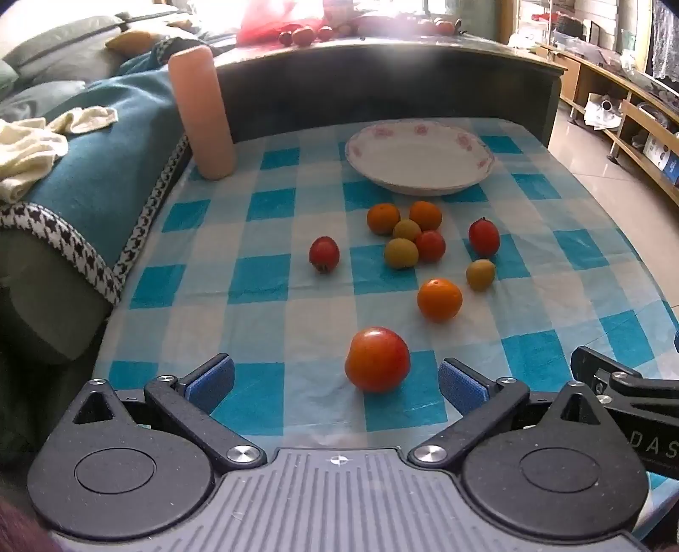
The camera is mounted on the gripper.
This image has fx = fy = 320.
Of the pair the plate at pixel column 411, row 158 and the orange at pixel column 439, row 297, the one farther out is the plate.
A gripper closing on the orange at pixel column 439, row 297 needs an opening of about 3.4 centimeters.
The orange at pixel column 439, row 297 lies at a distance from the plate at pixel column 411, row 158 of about 23.6 centimeters.
